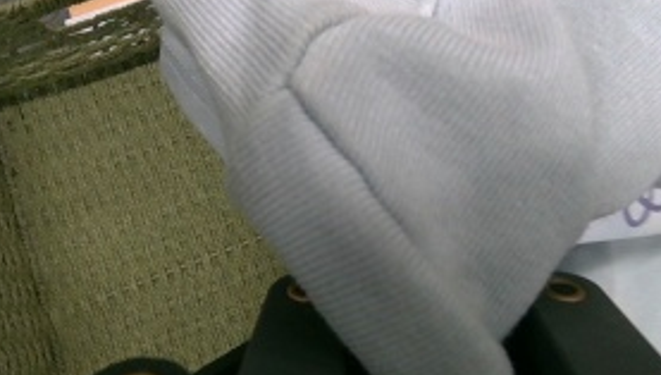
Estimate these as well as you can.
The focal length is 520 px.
distance from camera to the ribbed blue cloth at pixel x=421, y=158? No need to be exact. Use a full sentence.

Seen from the camera, the ribbed blue cloth at pixel x=421, y=158 lies at a depth of 65 mm.

Point x=399, y=369 or point x=68, y=123: which one is nearer the camera? Use a full sentence.

The nearer to the camera, of point x=399, y=369 and point x=68, y=123, is point x=399, y=369.

What is the Euclidean distance between point x=289, y=292 and the ribbed blue cloth at pixel x=421, y=158? No need to be exact. Use a full sentence.

The distance separating point x=289, y=292 and the ribbed blue cloth at pixel x=421, y=158 is roughly 31 mm.

i need the depth for point x=487, y=106
No need to be exact. Use a full sentence.

From where the picture was taken, point x=487, y=106 is about 66 mm away.

From where this photo was taken, how far away is point x=347, y=84? No need to be exact. Use a full sentence.

The depth of point x=347, y=84 is 64 mm.

Camera distance of point x=289, y=292? No need to be exact. Use a full sentence.

Measured from the camera, point x=289, y=292 is 80 mm away.

distance from camera to point x=418, y=218? No need to be exact. Use a full sentence.

The camera's distance to point x=418, y=218 comes out to 64 mm.

